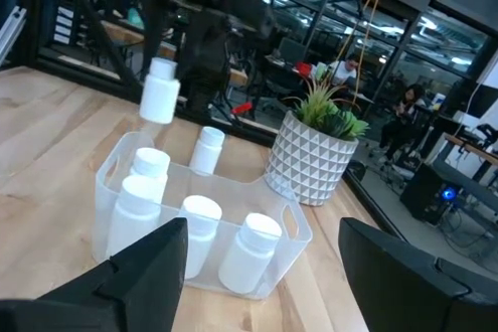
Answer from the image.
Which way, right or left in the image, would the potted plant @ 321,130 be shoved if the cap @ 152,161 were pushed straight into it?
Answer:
right
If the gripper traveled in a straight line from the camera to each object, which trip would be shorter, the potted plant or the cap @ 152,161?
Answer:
the cap
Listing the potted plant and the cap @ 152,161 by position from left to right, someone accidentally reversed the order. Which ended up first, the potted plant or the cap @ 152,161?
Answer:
the potted plant
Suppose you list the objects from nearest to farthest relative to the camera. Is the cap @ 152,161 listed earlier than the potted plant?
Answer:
yes
